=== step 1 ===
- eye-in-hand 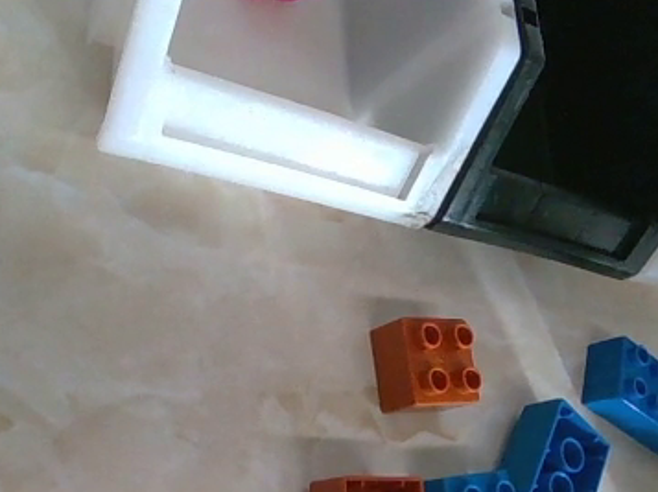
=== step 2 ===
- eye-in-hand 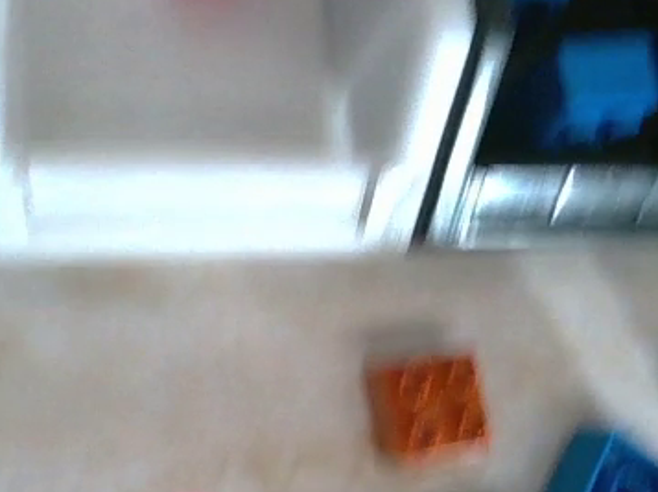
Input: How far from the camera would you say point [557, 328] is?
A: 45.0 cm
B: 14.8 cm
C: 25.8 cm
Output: C
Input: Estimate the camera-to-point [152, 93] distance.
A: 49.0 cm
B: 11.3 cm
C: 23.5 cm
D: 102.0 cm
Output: C
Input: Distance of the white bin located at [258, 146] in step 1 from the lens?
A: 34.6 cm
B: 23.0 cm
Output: B
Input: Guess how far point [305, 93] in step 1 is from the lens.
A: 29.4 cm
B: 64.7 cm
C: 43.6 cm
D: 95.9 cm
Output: A
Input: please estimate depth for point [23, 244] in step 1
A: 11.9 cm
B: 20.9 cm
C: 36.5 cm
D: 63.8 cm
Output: B
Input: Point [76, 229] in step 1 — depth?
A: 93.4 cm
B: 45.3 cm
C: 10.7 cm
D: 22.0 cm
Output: D
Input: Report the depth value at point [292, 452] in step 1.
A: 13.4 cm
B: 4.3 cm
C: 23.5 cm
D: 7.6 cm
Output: C
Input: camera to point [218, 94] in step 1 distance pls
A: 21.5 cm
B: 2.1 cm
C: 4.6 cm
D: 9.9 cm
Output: A
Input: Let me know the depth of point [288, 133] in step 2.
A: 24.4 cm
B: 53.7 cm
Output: A
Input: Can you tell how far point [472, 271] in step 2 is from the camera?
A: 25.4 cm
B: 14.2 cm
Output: A
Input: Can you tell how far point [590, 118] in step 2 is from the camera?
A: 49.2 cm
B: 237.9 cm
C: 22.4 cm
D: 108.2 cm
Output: C
